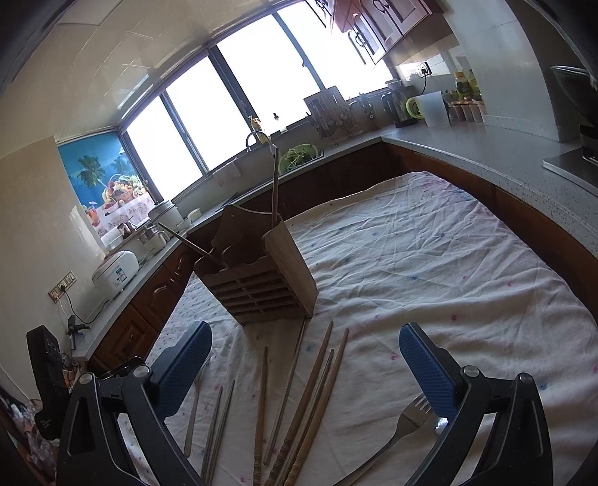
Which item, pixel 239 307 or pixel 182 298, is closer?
pixel 239 307

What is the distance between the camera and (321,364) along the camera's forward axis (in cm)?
25.3

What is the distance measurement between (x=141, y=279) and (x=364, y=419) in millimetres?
1303

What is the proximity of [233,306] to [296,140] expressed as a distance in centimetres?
162.6

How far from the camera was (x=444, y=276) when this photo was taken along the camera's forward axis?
0.262 metres

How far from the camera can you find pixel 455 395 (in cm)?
5.6

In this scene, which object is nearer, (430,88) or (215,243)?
(215,243)

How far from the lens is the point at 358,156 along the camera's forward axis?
3.856 feet

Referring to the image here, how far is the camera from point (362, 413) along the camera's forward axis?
179mm

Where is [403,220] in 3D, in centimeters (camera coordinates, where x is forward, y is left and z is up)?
(41.8, -19.5, 7.0)

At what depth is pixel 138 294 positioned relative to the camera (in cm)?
99.7

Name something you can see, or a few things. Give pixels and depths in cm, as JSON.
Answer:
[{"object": "grey counter", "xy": [486, 146], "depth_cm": 40.2}]

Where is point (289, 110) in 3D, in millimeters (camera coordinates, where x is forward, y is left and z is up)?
(1670, 120, 1239)

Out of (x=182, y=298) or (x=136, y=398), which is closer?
(x=136, y=398)

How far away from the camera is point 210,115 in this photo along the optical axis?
173.1 centimetres

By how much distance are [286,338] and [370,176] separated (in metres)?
1.157

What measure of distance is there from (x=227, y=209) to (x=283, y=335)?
0.206 m

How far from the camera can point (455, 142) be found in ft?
1.675
